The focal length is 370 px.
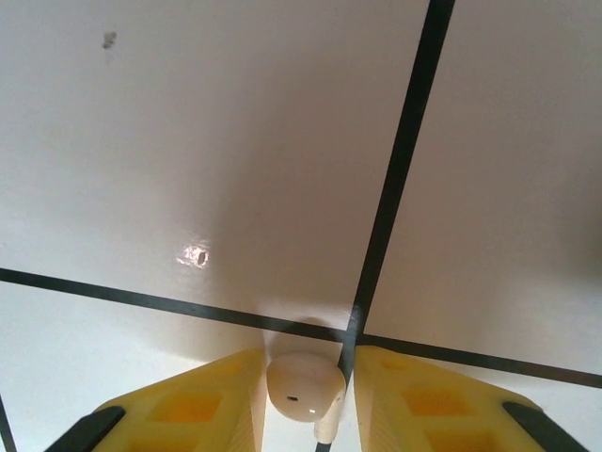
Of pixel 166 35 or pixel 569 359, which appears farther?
pixel 569 359

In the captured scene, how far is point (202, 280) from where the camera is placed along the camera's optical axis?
86 mm

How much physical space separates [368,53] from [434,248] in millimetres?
40

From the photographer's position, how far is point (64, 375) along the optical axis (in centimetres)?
10.4

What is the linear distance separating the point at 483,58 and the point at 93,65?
69mm

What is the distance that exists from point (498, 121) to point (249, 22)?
0.046m

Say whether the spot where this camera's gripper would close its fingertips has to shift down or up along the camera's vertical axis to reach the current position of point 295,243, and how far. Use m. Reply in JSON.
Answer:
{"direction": "up", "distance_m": 0.032}

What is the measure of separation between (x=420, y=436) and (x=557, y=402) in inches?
2.37

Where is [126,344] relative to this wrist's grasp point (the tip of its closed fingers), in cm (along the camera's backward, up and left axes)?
(-0.3, 0.5, 4.8)

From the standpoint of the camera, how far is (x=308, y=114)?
6.8 centimetres

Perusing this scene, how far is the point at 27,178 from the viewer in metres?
0.079

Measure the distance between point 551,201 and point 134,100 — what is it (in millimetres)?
82

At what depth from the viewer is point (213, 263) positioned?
83 millimetres

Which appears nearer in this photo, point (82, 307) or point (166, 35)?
point (166, 35)

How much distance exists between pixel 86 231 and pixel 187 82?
4.2cm

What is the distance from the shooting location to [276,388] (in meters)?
0.088

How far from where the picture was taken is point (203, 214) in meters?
0.078

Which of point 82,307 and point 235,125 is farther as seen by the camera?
point 82,307

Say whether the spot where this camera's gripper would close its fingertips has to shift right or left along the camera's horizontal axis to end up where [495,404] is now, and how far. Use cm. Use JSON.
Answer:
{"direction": "right", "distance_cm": 3.0}

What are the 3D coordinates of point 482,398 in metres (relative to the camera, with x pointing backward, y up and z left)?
(-0.064, -0.029, -0.031)

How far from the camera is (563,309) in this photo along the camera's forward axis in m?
0.080

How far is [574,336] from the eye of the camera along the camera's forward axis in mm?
83

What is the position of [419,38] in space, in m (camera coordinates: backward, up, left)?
(-0.061, 0.032, -0.020)

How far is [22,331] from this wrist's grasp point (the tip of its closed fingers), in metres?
0.077

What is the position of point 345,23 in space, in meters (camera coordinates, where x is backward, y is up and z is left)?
(-0.061, 0.034, -0.007)
